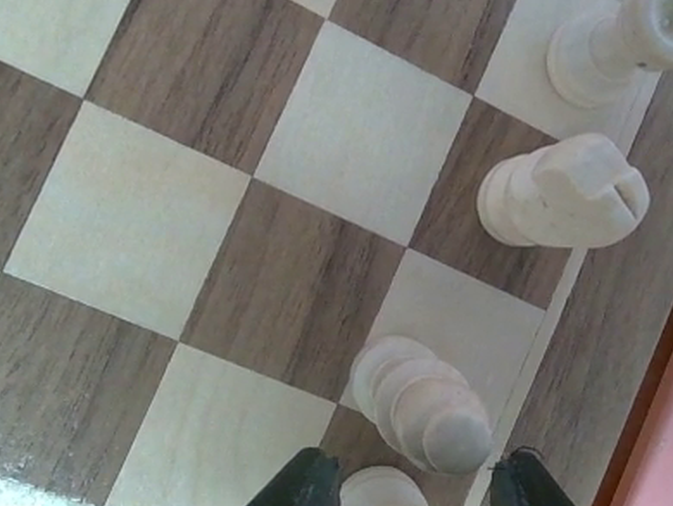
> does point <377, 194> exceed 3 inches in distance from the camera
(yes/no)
Yes
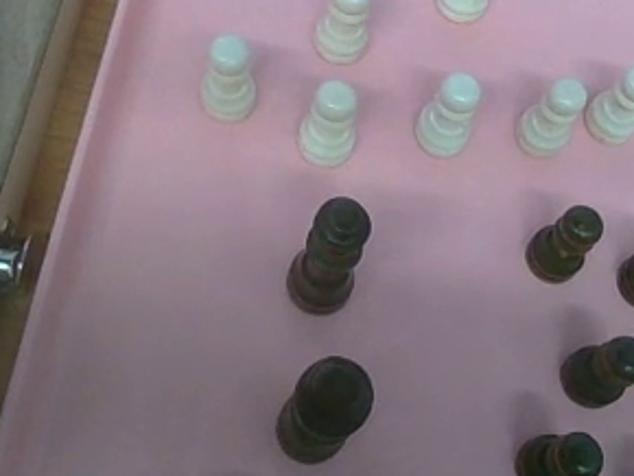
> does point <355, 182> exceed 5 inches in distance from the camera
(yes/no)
Yes
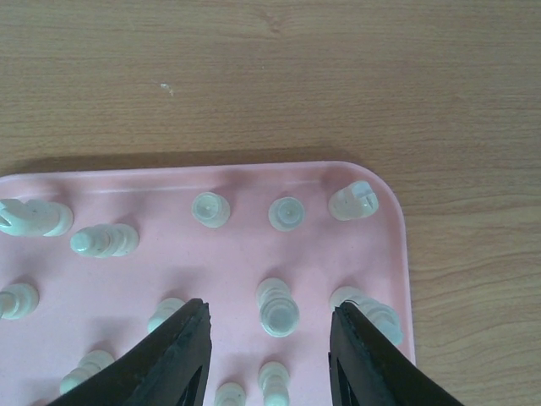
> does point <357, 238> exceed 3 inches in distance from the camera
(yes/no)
Yes
